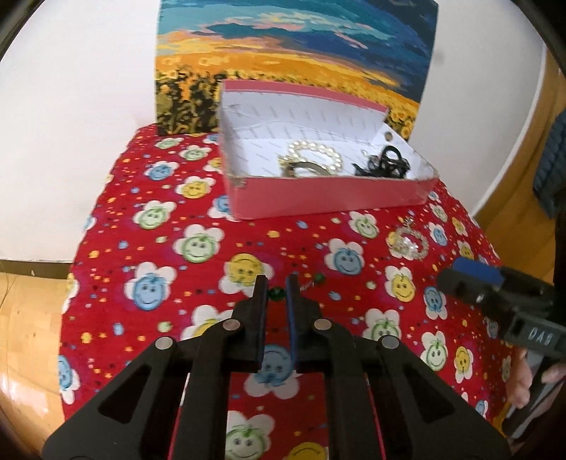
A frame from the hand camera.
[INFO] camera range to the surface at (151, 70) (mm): 278
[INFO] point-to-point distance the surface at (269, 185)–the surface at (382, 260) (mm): 140
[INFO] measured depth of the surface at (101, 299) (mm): 132
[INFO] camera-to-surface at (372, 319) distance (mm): 165
